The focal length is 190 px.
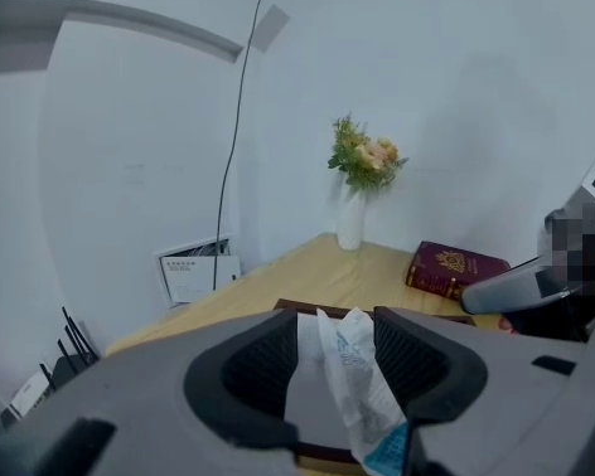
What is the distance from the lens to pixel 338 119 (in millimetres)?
496

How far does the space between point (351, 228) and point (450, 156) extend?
1.024 ft

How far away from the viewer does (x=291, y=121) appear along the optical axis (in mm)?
607

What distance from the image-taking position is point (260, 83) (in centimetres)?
66.0

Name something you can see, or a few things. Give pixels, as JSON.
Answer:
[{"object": "wrapper", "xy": [358, 379]}]

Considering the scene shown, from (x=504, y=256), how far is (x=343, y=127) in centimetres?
50.7

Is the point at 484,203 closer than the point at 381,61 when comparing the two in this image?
Yes

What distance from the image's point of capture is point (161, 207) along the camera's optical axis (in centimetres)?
60.9

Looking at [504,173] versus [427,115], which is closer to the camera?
[504,173]

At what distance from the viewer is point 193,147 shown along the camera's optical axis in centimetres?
62.7

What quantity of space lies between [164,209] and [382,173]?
2.300 feet

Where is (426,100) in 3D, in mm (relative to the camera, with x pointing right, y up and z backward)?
(309, 345, -328)

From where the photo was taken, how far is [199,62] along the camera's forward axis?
0.51 m

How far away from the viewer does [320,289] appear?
357 mm

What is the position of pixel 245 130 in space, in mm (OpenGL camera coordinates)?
(-229, 432, -713)

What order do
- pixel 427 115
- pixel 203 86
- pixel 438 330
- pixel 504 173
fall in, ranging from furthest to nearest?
1. pixel 203 86
2. pixel 427 115
3. pixel 504 173
4. pixel 438 330

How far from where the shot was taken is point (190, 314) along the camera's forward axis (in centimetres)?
30.7

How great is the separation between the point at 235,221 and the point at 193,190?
0.21m
